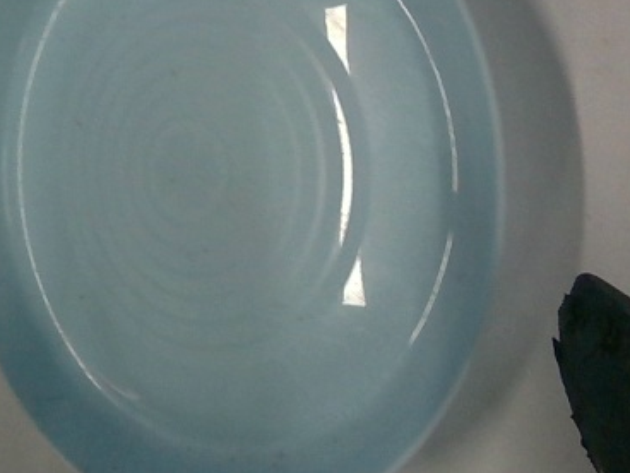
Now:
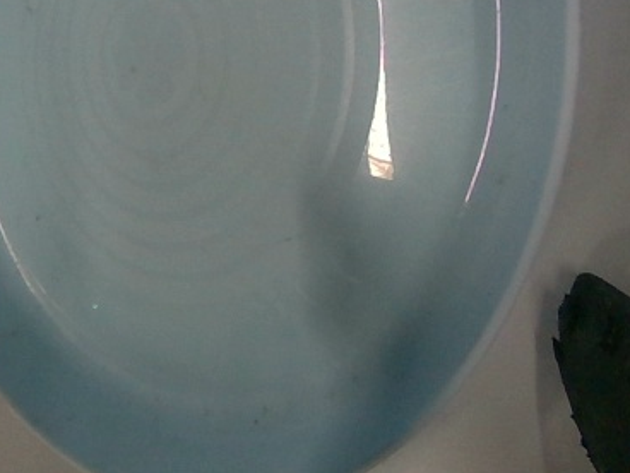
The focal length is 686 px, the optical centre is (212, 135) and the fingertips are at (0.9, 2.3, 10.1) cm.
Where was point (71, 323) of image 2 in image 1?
[111, 386]
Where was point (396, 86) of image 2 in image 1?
[382, 207]
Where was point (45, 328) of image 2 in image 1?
[88, 390]
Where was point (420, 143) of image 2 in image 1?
[400, 248]
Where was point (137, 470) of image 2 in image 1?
out of view
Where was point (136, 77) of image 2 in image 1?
[174, 187]
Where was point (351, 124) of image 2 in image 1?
[349, 234]
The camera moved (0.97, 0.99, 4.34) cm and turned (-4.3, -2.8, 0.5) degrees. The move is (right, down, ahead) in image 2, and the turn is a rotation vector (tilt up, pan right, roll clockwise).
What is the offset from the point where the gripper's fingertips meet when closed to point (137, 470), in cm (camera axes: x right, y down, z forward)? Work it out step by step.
Match in image 1: out of view, so can't triangulate
Depth by eye ≈ 14.6 cm
Right of the camera = (x - centre x) × depth / focal length = (137 - 212) × 14.6 / 686 = -1.6 cm
Down from the camera = (y - centre y) × depth / focal length = (470 - 135) × 14.6 / 686 = 7.1 cm
From the fingertips = (right, down, depth) - fingertips = (-1.6, 7.1, 14.6) - (0.9, 2.3, 10.1) = (-2.5, 4.8, 4.5) cm
Would the fingertips close on that exact spot? no
